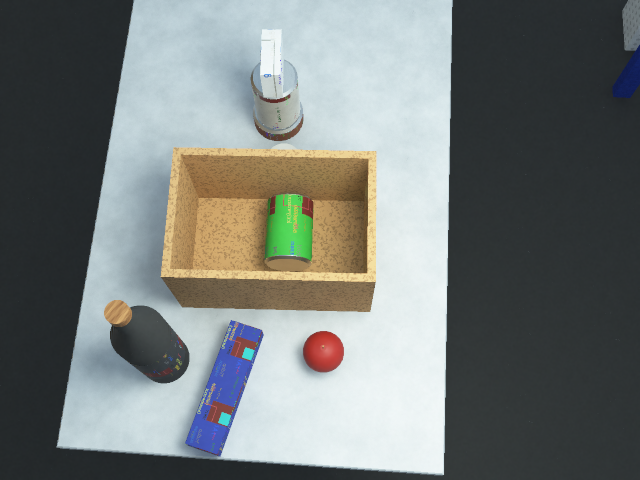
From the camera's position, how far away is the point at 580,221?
2139 millimetres

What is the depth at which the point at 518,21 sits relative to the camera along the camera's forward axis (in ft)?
7.700

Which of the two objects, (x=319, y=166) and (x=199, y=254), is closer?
(x=319, y=166)

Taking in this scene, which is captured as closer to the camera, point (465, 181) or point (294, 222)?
point (294, 222)

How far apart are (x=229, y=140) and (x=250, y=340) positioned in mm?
362

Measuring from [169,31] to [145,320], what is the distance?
2.082 ft

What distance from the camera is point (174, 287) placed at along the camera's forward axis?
1168mm

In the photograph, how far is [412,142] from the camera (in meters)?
1.369

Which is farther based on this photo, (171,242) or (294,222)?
(294,222)

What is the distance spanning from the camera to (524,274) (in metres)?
2.092

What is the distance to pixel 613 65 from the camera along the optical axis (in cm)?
229.4

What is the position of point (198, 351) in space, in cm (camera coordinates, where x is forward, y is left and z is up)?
(125.5, 19.0, -17.5)

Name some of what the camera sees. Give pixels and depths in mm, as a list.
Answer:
- bottle (147,341): 1045 mm
- box (225,388): 1198 mm

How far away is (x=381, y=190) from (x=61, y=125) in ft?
4.132

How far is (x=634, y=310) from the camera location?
80.95 inches

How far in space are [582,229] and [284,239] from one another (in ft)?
3.845

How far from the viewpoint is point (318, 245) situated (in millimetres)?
1307

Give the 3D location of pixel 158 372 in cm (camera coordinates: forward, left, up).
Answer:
(115.5, 23.3, -19.1)
